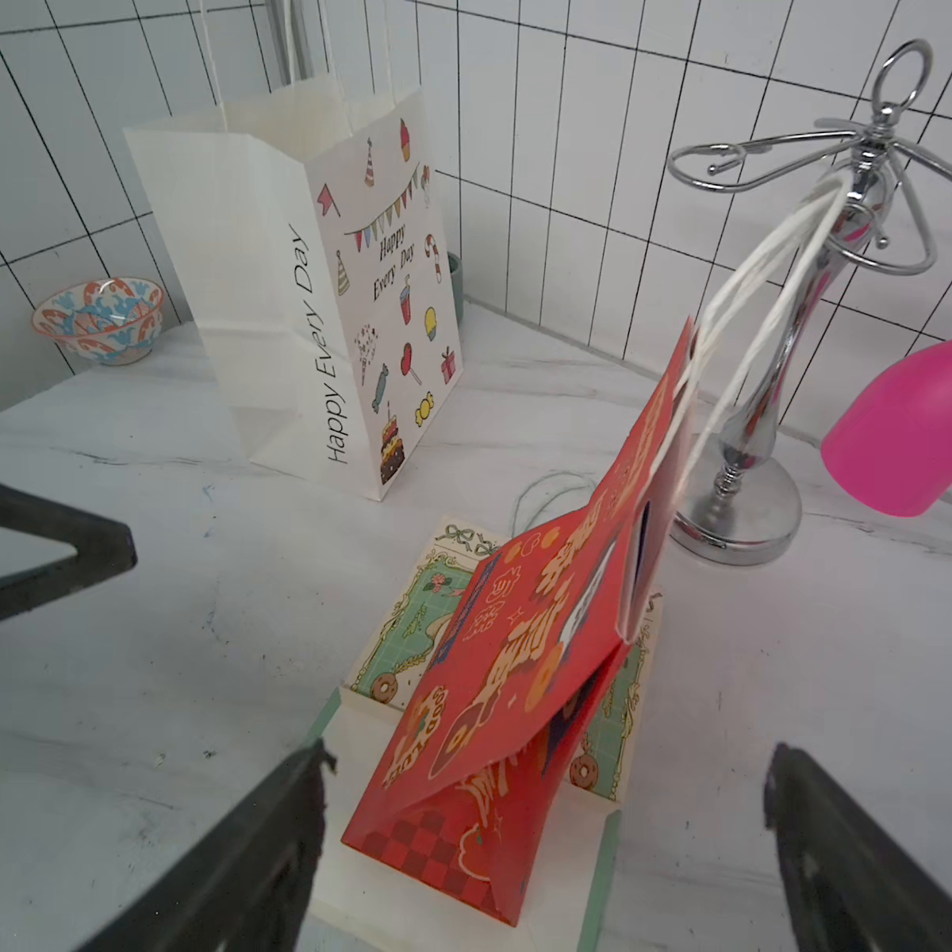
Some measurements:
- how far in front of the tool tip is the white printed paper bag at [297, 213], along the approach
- 30.2 cm
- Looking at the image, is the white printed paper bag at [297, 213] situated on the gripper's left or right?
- left
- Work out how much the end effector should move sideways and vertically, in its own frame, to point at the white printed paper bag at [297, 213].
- left by 16.0 cm, up by 7.6 cm
